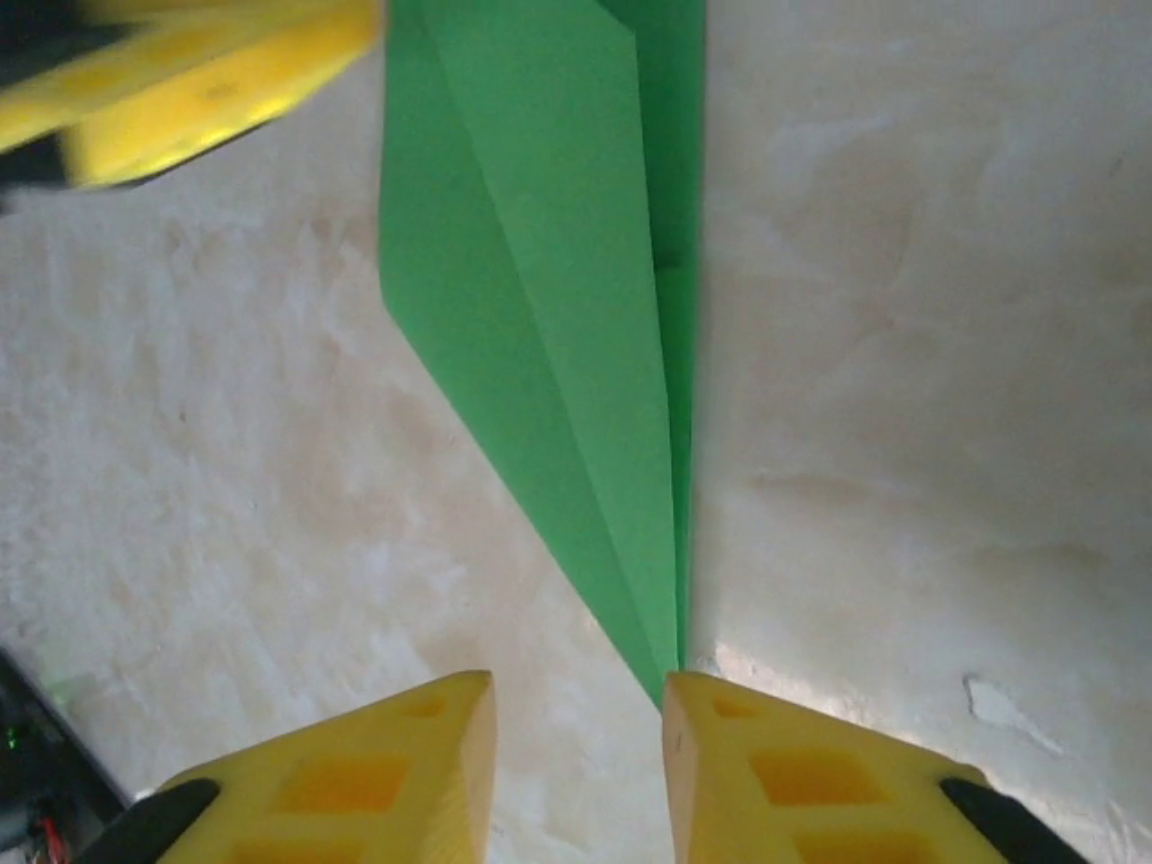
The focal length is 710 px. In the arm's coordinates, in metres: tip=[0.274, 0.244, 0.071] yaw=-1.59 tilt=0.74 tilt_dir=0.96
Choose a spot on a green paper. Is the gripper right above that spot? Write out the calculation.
Green paper: pixel (530, 288)
Going straight down, the gripper lands at: (763, 600)
Gap right in the picture ≈ -0.055 m
Gap up in the picture ≈ 0.066 m
Picture right, in the arm's axes = (cos(yaw), sin(yaw)) = (cos(-1.59), sin(-1.59)) = (-0.019, -1.000)
Picture up, in the arm's axes = (-sin(yaw), cos(yaw)) = (1.000, -0.019)
Move = gap right × picture right + gap up × picture up = -0.055 × (-0.019, -1.000) + 0.066 × (1.000, -0.019) = (0.067, 0.054) m
Target = tip + move = (0.274, 0.244) + (0.067, 0.054) = (0.341, 0.298) m
Length of the move = √(0.067² + 0.054²) = 0.086 m
Lined up (within 0.02 m)? 0.086 ≥ 0.02, so no
